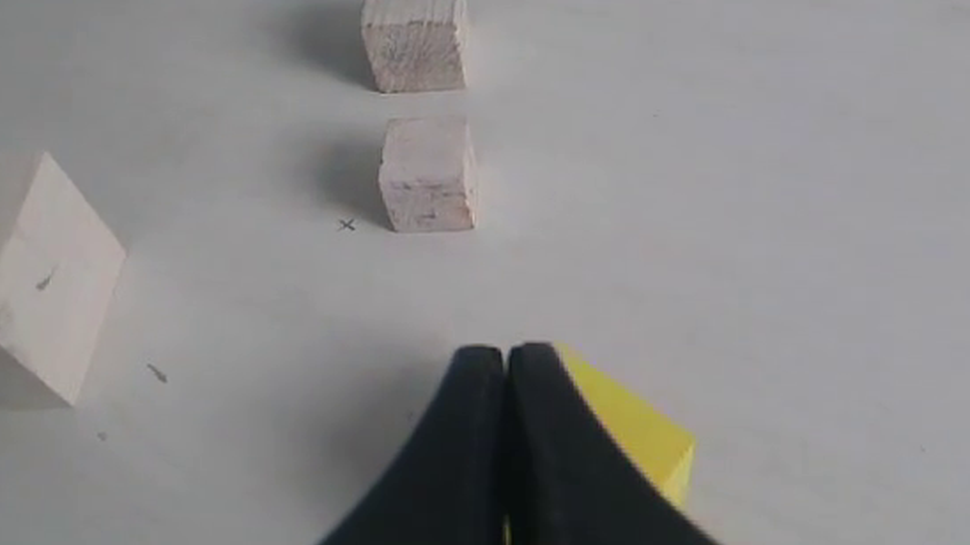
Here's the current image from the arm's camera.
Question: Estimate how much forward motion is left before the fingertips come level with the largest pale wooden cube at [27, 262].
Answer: Approx. 21.9 cm.

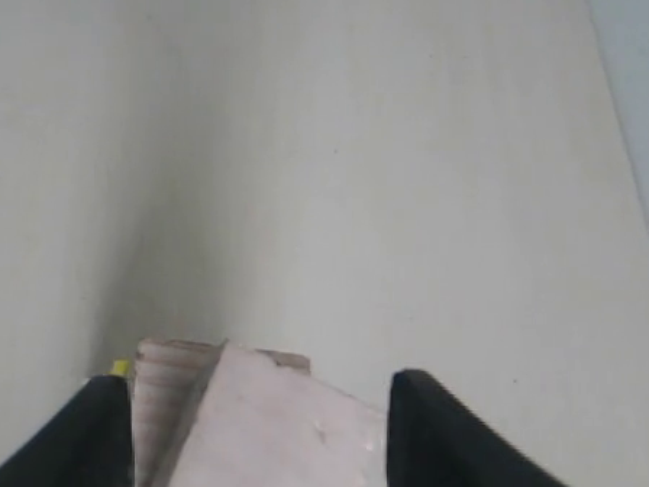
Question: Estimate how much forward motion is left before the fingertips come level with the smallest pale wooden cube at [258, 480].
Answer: Approx. 2.1 cm.

